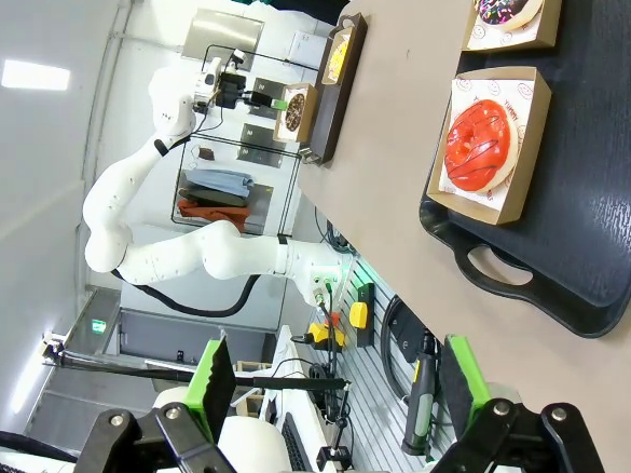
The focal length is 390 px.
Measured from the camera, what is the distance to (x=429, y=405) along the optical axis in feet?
1.883

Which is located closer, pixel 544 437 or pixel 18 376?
pixel 544 437

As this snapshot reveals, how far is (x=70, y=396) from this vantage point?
2861mm

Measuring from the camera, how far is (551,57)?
292 millimetres

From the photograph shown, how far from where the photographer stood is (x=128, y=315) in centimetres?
463.7

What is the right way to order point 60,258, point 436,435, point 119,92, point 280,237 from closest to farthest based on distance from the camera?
point 436,435, point 280,237, point 60,258, point 119,92

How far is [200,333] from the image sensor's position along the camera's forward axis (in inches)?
191.79

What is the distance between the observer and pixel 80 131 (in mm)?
3411

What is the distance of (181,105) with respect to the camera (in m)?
0.916

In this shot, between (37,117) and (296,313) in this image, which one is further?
(296,313)

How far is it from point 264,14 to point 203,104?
372.7 cm

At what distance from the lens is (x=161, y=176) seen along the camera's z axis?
14.138 feet

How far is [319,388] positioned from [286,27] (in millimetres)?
4232

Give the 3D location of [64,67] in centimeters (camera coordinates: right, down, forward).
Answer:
(-215.7, -143.2, 263.8)

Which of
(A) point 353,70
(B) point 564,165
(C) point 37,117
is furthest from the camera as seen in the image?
(C) point 37,117

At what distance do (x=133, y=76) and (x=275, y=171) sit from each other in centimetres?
204.4

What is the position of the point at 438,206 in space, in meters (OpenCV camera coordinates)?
(0.139, -0.034, 0.428)

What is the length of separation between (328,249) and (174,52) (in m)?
3.858

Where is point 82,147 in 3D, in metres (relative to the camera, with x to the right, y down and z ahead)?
(-2.482, -0.941, 3.583)

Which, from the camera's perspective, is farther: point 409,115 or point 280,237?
point 280,237

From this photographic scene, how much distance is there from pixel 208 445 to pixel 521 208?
32.1 centimetres

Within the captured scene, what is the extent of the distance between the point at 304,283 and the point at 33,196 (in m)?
2.819

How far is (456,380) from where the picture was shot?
11.2cm
